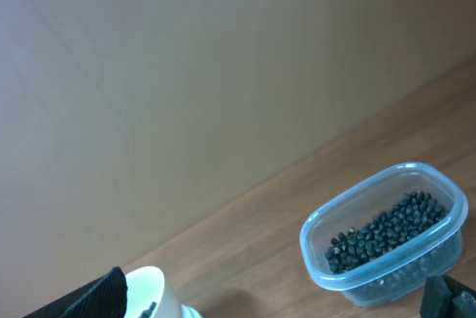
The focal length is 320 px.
(1) What's the minimum gripper opening that fits around the bowl at (x=383, y=280)? Give it in centimetres.
Solution: It measures about 15.3 centimetres.
(2) What depth would a depth sensor at the camera report for the bowl at (x=383, y=280)? Give it in centimetres.
Solution: About 28.7 centimetres.
